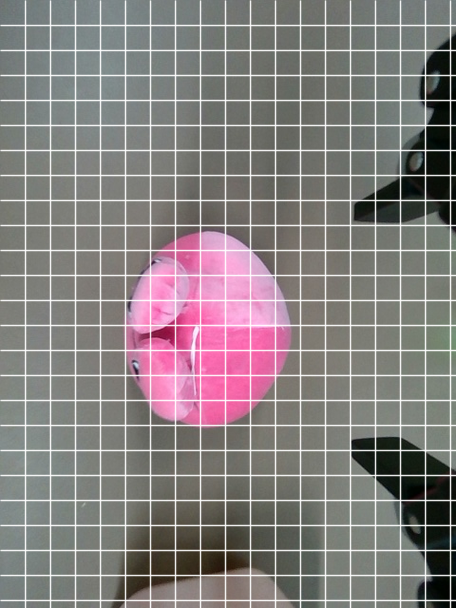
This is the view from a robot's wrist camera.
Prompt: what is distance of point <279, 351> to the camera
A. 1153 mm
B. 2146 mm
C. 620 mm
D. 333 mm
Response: D

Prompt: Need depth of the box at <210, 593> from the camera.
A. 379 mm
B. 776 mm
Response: A

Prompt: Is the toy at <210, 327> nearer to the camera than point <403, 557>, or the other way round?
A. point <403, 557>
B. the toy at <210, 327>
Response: B

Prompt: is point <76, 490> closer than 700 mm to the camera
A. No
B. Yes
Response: B

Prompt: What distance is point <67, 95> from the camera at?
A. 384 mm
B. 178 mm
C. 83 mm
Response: A

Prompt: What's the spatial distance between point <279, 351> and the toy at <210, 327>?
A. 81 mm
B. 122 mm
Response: A

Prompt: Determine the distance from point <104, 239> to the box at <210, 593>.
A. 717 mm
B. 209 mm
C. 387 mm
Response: C

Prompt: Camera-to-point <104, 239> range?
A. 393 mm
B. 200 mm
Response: A

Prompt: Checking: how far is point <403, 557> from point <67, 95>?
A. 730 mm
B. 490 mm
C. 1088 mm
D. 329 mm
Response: A

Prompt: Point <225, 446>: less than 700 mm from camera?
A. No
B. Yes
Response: B

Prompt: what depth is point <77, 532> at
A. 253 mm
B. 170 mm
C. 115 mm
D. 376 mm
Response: D

